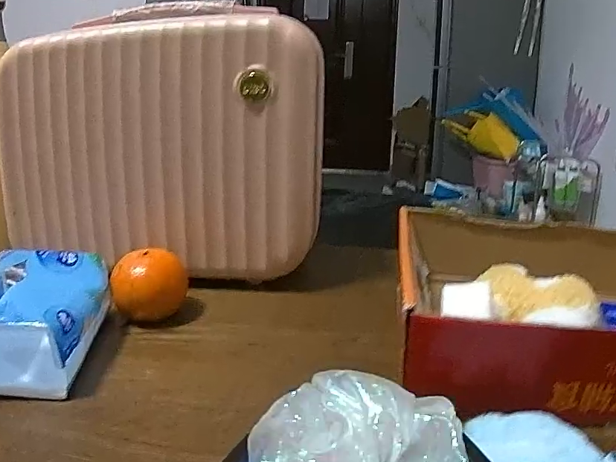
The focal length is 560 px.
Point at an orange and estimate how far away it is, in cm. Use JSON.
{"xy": [147, 284], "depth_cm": 40.2}
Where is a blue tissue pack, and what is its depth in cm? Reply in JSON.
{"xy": [19, 338], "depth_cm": 29.7}
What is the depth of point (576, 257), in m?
0.505
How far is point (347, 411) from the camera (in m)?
0.128
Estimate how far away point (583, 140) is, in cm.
209.0
